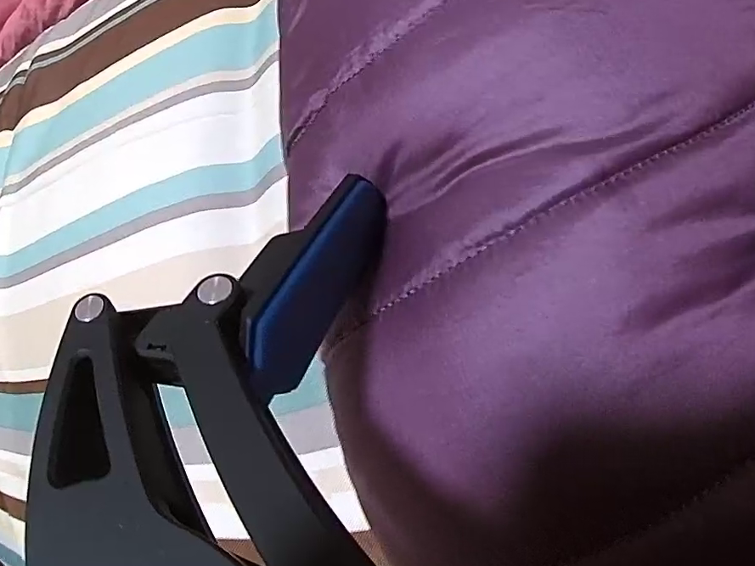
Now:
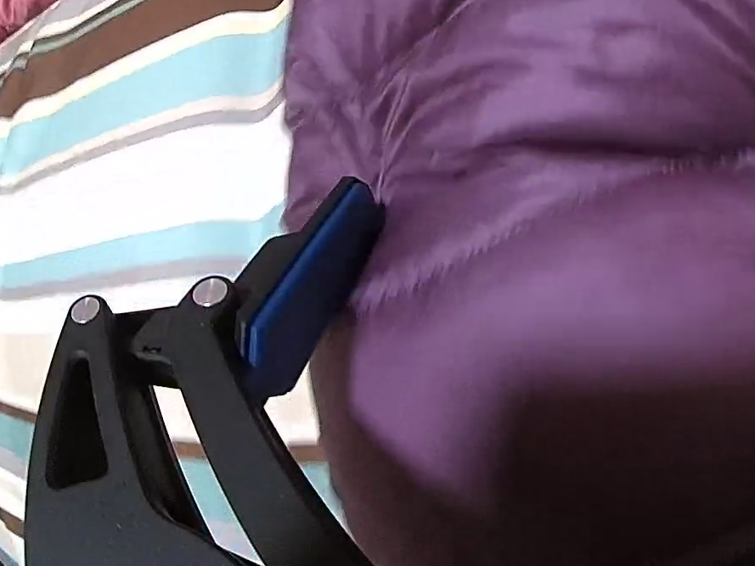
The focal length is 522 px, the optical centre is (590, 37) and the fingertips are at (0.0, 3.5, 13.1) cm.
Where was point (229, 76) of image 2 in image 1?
[222, 56]
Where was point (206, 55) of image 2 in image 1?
[201, 43]
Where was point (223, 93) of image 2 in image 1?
[218, 69]
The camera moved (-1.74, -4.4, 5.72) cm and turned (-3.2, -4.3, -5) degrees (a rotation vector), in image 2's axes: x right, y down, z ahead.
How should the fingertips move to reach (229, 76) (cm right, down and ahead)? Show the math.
In image 1: (222, 56)
Lens distortion: too large to triangulate
Depth ≈ 20.8 cm
Right of the camera ≈ -17.4 cm
Down from the camera ≈ 1.9 cm
Offset = (right, down, depth) − fingertips = (-17.4, 1.9, 20.8) − (0.0, 3.5, 13.1) = (-17.4, -1.6, 7.7) cm
Would closing now pinch that exact spot? no
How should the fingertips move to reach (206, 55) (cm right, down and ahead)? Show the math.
In image 1: (201, 43)
Lens distortion: too large to triangulate
Depth ≈ 21.6 cm
Right of the camera ≈ -19.8 cm
Down from the camera ≈ 0.9 cm
Offset = (right, down, depth) − fingertips = (-19.8, 0.9, 21.6) − (0.0, 3.5, 13.1) = (-19.8, -2.6, 8.5) cm
Would closing now pinch that exact spot? no
